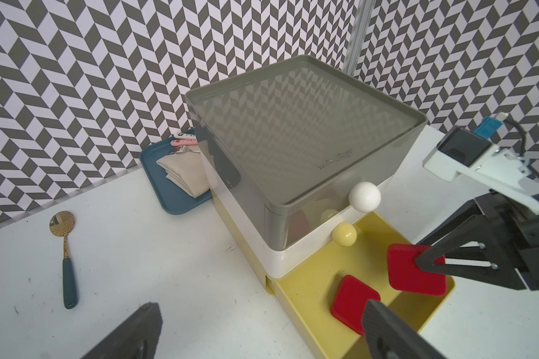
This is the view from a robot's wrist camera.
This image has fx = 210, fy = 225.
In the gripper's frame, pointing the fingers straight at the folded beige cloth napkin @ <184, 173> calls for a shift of 13.5 centimetres to the left and 9.3 centimetres down.
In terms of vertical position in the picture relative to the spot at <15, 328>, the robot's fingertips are further up.
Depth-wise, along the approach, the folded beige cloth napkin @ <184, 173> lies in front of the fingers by 34.4 centimetres.
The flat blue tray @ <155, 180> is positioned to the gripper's left.
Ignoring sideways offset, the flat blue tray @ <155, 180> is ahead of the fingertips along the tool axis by 36.2 centimetres.
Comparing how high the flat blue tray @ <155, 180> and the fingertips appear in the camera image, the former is higher.
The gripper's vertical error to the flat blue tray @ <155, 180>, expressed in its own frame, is 11.8 centimetres down.
